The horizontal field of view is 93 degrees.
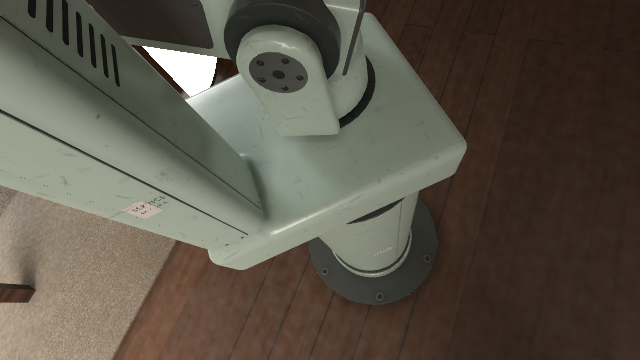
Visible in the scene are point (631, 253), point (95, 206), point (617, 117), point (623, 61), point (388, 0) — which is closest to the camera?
point (95, 206)

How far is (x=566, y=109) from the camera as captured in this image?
4.037ft

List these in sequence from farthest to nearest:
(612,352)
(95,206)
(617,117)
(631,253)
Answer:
1. (617,117)
2. (631,253)
3. (612,352)
4. (95,206)

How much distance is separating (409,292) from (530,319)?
386 millimetres

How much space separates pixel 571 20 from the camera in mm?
1376

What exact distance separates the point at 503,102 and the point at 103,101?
147.2cm

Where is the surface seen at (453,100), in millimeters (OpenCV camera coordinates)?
(588, -350, 1352)

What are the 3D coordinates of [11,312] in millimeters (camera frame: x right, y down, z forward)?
(-1420, 610, 1413)

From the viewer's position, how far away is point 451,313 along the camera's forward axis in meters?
1.052

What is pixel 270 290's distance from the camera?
47.69 inches

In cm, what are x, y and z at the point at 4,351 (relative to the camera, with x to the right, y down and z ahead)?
(-138.4, 75.2, 134.6)

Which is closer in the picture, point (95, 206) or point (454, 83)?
point (95, 206)

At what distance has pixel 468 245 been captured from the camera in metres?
1.120

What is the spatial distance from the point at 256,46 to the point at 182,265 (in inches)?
51.00

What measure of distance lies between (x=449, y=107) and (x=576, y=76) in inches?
20.26

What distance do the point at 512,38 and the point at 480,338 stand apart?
4.215ft

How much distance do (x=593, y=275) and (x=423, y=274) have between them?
53.9cm

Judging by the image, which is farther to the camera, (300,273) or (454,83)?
(454,83)

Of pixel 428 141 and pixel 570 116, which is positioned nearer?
pixel 428 141

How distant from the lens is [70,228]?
1.522 meters

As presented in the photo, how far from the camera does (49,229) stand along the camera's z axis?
1548 millimetres

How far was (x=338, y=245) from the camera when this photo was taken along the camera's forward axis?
2.086ft

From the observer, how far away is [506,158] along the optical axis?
1.208 meters
